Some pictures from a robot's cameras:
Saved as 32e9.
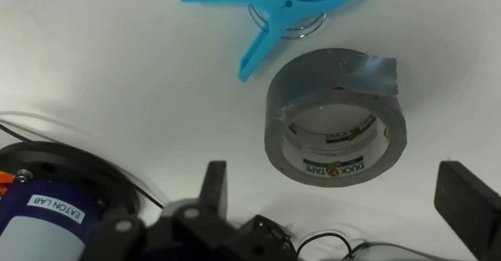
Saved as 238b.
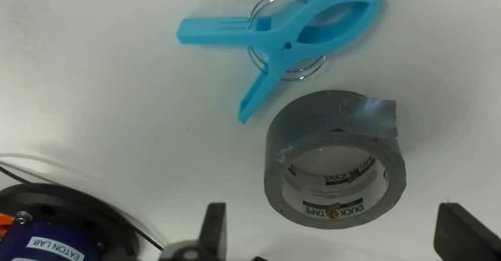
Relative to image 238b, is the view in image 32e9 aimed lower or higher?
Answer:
Lower
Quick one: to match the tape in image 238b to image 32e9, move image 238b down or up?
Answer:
Up
